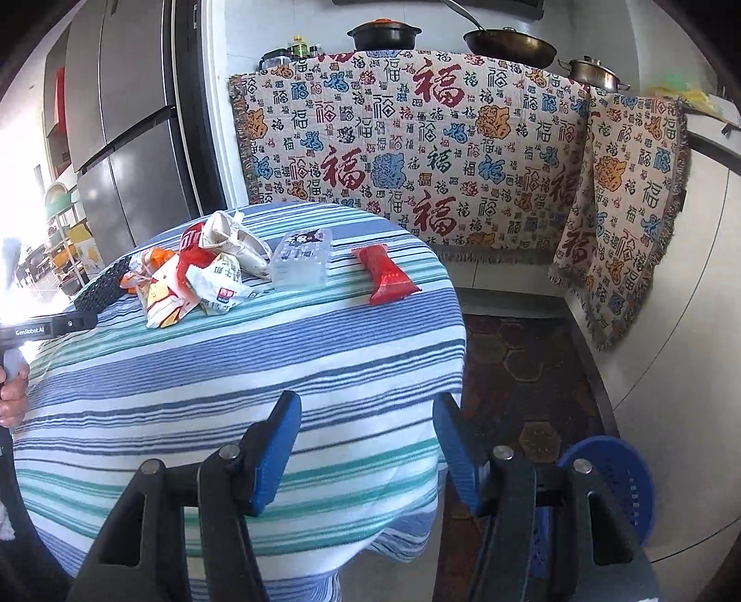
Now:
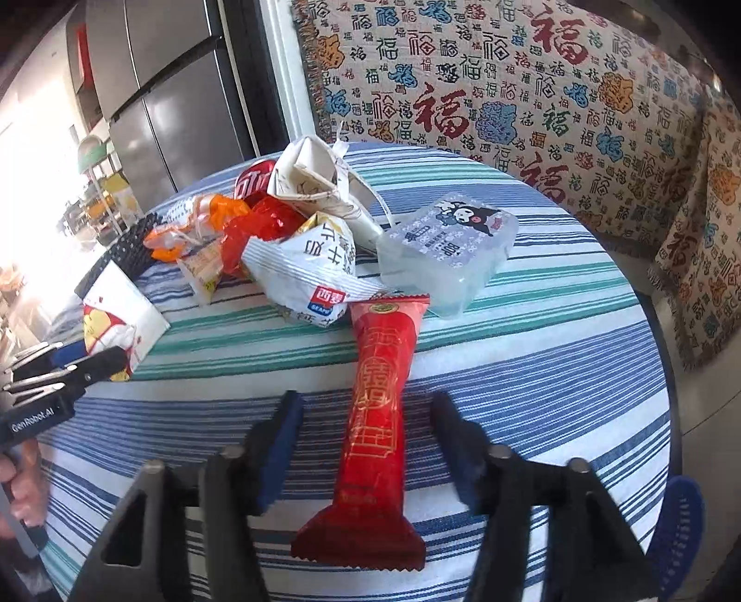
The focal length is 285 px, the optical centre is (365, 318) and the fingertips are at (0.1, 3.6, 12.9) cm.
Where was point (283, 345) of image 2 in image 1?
[200, 322]
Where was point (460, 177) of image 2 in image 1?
[331, 221]
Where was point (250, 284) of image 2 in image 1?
[187, 293]
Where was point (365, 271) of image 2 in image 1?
[252, 283]
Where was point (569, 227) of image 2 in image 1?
[402, 241]
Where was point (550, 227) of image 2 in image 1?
[387, 243]
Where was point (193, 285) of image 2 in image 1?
[143, 303]
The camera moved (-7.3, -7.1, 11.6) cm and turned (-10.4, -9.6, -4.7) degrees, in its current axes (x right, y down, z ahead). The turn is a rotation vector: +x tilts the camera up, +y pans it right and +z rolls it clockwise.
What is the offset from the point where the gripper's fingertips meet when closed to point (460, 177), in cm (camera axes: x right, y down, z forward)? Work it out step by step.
Match in image 1: (331, 221)
Lens distortion: too large to triangulate
Depth by eye ≈ 27.2 cm
Right of the camera ≈ 10.3 cm
Down from the camera ≈ -15.5 cm
From the fingertips = (right, down, depth) - fingertips = (10.3, -15.5, 27.2) - (0.1, 3.6, 12.9) = (10.2, -19.1, 14.3) cm
Would closing now pinch that exact spot? no
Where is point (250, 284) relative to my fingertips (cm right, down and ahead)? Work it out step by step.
Match in image 1: (187, 293)
Lens distortion: too large to triangulate
Depth by eye ≈ 18.8 cm
Right of the camera ≈ -8.1 cm
Down from the camera ≈ -2.4 cm
From the fingertips = (right, down, depth) - fingertips = (-8.1, -2.4, 18.8) - (0.1, 3.6, 12.9) = (-8.2, -6.0, 5.9) cm
Would closing now pinch that exact spot? no
